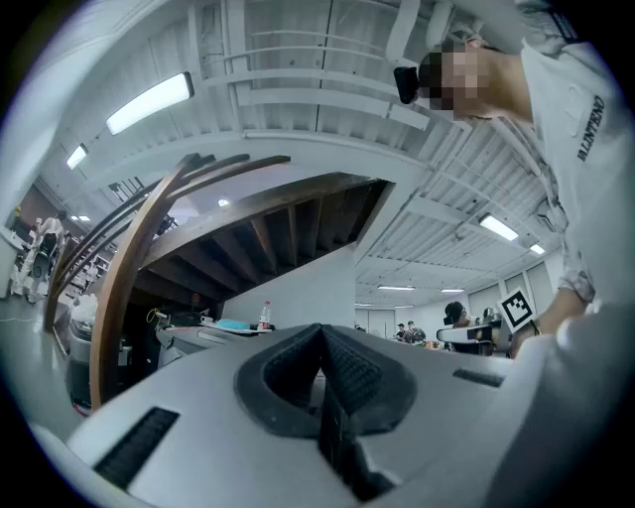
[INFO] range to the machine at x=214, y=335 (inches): 21
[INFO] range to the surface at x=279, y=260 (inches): 74
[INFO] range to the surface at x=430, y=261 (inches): 118
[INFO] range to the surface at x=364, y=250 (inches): 93
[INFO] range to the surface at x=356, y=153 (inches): 40
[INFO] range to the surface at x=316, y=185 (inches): 42
